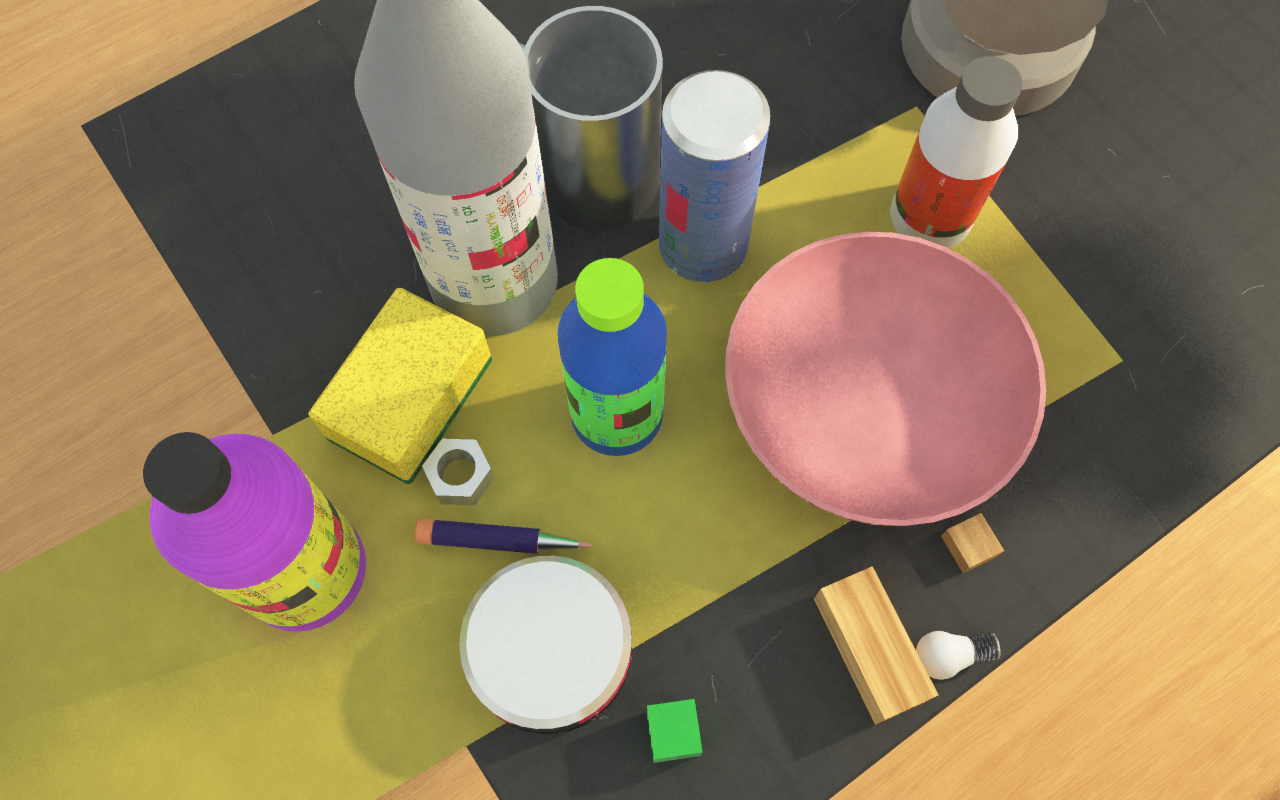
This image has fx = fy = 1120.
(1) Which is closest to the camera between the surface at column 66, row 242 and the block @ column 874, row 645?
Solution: The block @ column 874, row 645
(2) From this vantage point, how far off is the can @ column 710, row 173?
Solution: 55.1 centimeters
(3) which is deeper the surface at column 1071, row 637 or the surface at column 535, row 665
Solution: The surface at column 1071, row 637
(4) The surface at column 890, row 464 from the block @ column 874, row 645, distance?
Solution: 10.6 centimeters
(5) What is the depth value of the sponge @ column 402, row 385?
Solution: 59.5 centimeters
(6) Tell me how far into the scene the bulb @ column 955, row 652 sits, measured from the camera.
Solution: 55.9 centimeters
